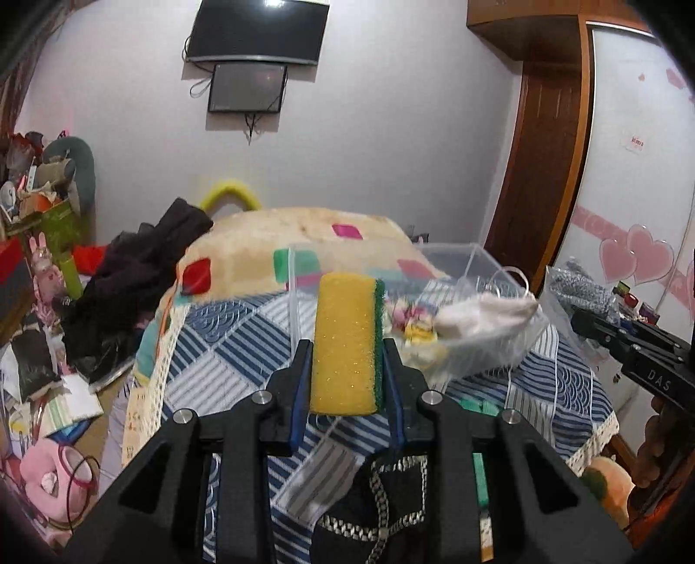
When pixel (x=241, y=249) and pixel (x=339, y=373) are compared by distance to the camera, the closer is pixel (x=339, y=373).
When pixel (x=277, y=293) and pixel (x=460, y=417) are compared by distance to the camera, the closer is pixel (x=460, y=417).
When pixel (x=302, y=72) and pixel (x=213, y=346) are compared by distance to the camera, the closer is pixel (x=213, y=346).
